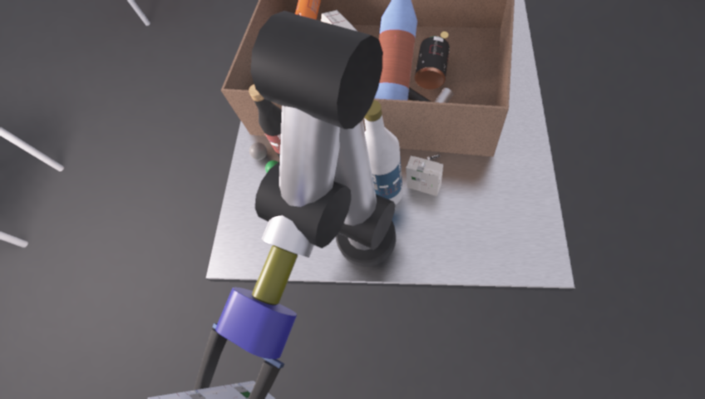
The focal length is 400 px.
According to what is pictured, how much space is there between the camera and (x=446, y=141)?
0.877m

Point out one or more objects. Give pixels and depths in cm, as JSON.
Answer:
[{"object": "box", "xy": [424, 175], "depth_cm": 81.1}, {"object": "can", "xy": [432, 62], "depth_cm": 93.7}, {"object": "bottle", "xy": [383, 155], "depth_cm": 70.1}, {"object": "ball", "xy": [258, 150], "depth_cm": 95.1}]

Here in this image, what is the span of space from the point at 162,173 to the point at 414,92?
132.6cm

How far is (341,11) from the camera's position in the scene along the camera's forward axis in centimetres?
110.1

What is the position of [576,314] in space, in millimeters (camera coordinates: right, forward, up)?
(726, 1287, -373)

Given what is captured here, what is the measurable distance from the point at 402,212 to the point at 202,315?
38.90 inches

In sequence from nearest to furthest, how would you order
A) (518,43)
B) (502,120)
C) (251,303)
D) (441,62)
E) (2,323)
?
1. (251,303)
2. (502,120)
3. (441,62)
4. (518,43)
5. (2,323)

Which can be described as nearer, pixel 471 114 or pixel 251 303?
pixel 251 303

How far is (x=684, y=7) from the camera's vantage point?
174.7cm

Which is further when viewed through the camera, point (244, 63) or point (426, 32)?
point (426, 32)

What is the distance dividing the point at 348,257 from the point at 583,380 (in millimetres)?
920

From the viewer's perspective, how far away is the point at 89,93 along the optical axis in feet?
6.857

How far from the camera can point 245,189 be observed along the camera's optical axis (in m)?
0.954

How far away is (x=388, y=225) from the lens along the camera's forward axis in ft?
2.476

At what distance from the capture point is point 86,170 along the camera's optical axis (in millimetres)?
1864

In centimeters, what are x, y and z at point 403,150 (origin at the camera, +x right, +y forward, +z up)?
(12.0, 93.5, 11.4)

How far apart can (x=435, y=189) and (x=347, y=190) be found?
337 mm

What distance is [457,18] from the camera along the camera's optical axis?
1048mm
